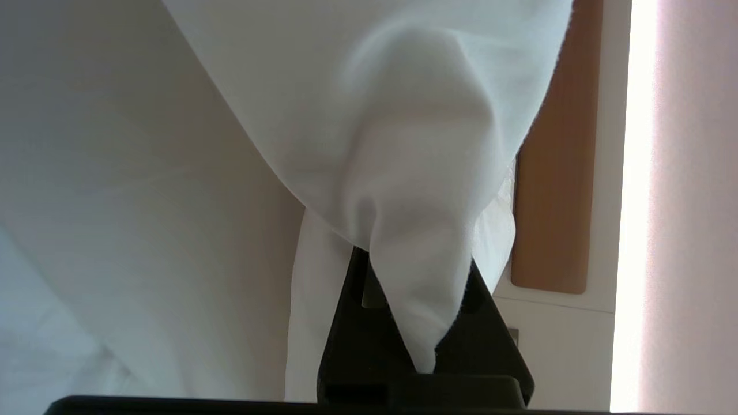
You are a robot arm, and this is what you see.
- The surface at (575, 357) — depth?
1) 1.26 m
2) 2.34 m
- 1)
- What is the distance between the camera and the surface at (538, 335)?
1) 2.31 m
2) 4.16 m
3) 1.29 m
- 3)
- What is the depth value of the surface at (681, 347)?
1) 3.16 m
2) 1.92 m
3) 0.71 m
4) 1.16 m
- 4)
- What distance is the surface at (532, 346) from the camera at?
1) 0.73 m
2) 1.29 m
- 2)
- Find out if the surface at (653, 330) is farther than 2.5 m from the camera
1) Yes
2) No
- 2)
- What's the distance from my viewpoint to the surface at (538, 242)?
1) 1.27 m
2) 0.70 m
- 1)
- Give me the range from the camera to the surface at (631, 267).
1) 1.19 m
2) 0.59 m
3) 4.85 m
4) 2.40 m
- 1)
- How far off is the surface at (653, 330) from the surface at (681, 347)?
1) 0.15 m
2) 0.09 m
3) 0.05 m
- 2)
